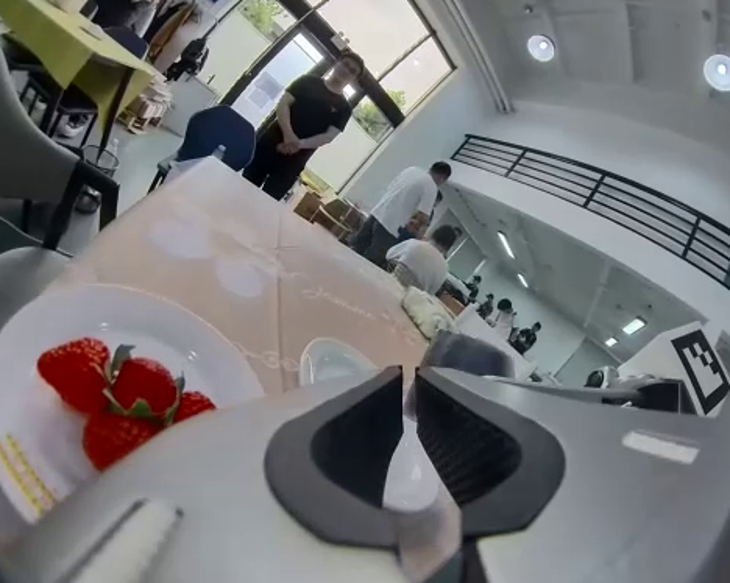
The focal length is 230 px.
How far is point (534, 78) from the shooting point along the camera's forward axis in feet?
9.731

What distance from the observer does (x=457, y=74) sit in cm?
327.9

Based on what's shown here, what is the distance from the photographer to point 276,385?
183mm

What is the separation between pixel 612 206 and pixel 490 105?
146.78 inches

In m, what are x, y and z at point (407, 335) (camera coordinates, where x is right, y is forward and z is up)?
(0.085, 0.479, -0.092)

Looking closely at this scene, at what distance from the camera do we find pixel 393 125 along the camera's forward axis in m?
3.883

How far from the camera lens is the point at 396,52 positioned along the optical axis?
114.16 inches

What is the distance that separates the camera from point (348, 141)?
385.4 centimetres

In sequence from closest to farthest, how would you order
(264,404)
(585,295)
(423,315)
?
(264,404), (423,315), (585,295)

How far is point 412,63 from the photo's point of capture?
3.140 meters

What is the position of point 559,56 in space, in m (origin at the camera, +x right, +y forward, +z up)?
(3.406, 2.074, 4.295)

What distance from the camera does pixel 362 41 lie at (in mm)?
2647

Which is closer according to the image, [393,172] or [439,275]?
[439,275]

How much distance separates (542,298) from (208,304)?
20.637 feet

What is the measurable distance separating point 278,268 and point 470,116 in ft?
18.653

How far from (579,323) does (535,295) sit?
127.1cm

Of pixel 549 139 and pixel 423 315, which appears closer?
pixel 423 315

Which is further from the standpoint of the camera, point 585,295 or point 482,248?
point 482,248

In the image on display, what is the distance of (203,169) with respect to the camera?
38.4 cm

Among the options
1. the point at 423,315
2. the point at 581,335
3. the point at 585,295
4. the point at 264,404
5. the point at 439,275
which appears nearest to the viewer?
the point at 264,404

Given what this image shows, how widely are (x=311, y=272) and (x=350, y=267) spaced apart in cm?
19.1

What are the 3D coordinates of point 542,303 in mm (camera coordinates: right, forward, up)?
(4204, 4722, -418)

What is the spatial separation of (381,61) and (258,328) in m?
4.856
